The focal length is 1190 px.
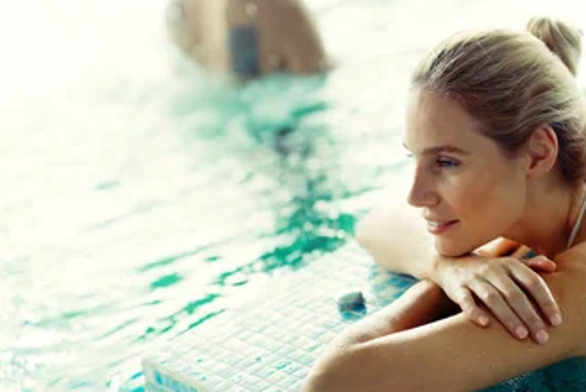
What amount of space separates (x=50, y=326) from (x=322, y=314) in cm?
141

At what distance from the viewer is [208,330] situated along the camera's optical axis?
11.6ft

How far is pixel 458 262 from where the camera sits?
2924 millimetres

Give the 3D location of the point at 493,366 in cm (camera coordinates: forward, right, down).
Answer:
(264, 45, 38)

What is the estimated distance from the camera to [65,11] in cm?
1087

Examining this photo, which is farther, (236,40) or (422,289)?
(236,40)

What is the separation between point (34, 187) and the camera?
619 cm

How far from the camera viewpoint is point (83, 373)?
13.0 feet

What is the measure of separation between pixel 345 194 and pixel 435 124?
2.42m

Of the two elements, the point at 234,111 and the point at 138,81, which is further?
the point at 138,81

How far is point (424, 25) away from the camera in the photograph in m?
7.55

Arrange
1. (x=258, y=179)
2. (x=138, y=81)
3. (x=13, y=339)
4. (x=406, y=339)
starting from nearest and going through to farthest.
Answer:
1. (x=406, y=339)
2. (x=13, y=339)
3. (x=258, y=179)
4. (x=138, y=81)

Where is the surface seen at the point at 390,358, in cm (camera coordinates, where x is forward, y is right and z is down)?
(263, 22, 36)

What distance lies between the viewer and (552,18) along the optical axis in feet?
9.91

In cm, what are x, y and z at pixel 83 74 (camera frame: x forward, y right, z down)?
(817, -144, -83)

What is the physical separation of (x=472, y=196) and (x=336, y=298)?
84 cm

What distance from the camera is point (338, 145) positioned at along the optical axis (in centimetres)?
570

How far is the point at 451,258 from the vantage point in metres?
2.97

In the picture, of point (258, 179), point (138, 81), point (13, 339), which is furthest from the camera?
point (138, 81)

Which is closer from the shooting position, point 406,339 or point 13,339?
point 406,339

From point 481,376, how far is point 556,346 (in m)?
0.18

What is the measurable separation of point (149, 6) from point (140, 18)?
20.2 inches

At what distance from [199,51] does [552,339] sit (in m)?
4.08
